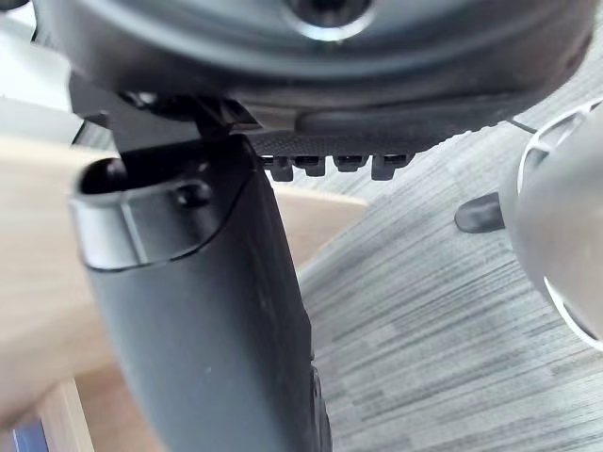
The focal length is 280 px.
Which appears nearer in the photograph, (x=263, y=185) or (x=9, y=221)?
(x=263, y=185)

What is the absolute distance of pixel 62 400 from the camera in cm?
40.6

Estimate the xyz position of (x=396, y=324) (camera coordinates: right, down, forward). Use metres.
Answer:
(0.204, 0.217, 0.649)

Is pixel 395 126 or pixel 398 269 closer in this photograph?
pixel 395 126

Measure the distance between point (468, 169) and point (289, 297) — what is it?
2.006 feet

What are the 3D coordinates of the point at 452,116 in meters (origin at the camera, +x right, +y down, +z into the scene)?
(0.031, -0.024, 0.060)

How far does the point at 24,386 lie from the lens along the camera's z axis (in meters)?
0.36

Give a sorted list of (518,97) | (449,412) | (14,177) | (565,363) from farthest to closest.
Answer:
(449,412), (565,363), (14,177), (518,97)

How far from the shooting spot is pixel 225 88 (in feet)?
0.16

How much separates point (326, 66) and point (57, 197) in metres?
0.21

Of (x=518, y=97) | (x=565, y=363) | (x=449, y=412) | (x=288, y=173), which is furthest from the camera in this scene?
(x=449, y=412)

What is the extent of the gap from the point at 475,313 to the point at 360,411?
372 millimetres

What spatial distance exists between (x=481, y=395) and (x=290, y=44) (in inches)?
28.19

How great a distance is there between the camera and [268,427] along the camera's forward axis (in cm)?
5.9

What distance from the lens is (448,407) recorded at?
59.0 centimetres

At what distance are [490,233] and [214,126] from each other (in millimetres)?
618

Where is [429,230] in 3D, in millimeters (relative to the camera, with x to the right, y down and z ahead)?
(262, 1, 609)

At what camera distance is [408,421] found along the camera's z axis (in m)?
0.64

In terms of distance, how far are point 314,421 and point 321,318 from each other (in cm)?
70.7

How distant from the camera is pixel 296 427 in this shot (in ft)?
0.21

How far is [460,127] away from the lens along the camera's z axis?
6.7cm

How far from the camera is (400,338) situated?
64.4 cm

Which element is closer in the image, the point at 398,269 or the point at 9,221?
the point at 9,221
